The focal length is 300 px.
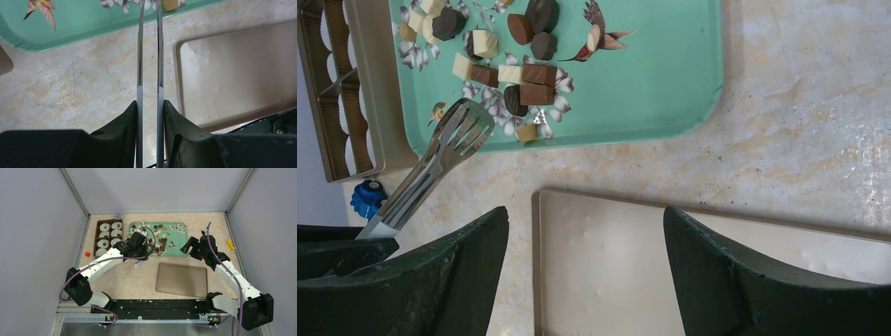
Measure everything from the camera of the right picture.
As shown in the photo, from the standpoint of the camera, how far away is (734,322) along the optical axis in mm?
76

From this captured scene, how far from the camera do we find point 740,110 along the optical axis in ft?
0.776

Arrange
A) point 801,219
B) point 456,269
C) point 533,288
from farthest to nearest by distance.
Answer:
point 533,288 → point 801,219 → point 456,269

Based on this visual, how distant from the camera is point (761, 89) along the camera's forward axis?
22.8cm

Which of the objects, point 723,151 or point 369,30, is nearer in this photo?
point 723,151

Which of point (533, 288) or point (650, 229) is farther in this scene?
point (533, 288)

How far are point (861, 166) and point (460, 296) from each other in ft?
0.824

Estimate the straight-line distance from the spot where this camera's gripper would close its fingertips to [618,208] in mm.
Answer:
157

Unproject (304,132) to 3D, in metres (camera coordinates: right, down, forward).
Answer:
(-0.599, -0.079, 0.621)

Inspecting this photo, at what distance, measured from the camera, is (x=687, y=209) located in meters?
0.267

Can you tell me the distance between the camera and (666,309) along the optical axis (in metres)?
0.288

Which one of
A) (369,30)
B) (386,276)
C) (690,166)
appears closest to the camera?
(386,276)

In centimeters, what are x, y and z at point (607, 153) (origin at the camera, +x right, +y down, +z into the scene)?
(1.3, -1.7, 30.3)

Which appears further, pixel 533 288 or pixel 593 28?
pixel 533 288

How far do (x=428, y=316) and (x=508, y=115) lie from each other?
1.017ft

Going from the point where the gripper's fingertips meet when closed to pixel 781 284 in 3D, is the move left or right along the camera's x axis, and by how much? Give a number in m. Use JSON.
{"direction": "right", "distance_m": 0.041}

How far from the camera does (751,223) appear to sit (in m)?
0.241

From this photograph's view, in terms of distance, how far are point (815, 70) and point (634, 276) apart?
230mm

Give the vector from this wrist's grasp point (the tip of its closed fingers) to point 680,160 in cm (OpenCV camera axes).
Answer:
(8.0, -2.9, 11.7)

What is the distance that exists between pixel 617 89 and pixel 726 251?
220mm

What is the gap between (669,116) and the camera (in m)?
0.262

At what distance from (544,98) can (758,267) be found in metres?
0.271

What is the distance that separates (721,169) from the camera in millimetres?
249

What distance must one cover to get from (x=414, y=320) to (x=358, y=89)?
0.574m

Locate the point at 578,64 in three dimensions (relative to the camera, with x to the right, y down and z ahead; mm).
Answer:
(-16, -105, 302)

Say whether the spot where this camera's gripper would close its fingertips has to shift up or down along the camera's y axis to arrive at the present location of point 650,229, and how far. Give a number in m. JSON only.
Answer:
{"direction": "down", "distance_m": 0.036}

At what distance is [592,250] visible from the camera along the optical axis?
324 millimetres
